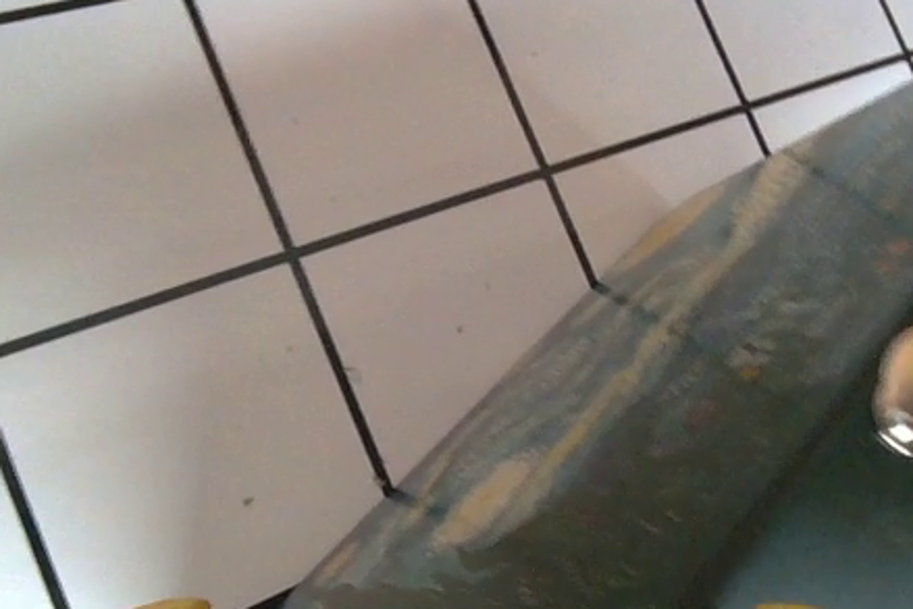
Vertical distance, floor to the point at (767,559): 180 mm
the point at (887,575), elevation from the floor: 177 mm
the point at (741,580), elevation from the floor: 180 mm
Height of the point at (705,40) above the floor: 0 mm
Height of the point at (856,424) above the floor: 179 mm
